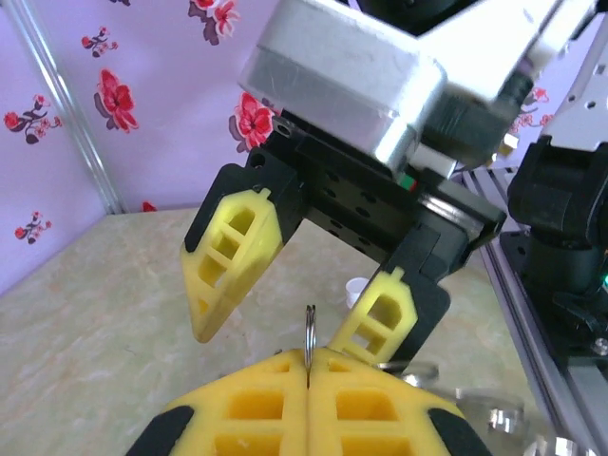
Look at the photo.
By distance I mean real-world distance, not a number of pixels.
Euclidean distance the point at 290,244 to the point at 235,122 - 0.285 metres
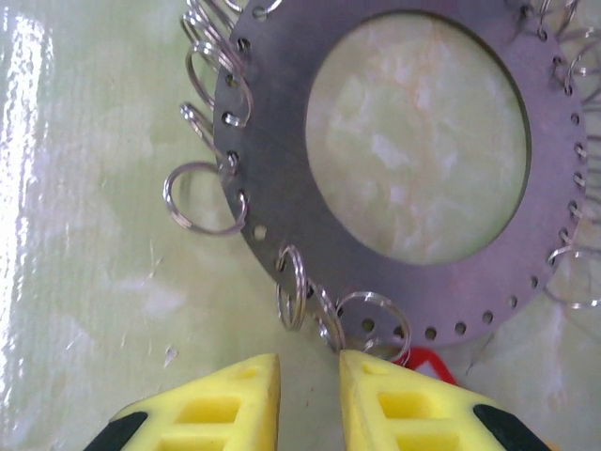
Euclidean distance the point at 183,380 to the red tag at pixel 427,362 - 0.075 metres
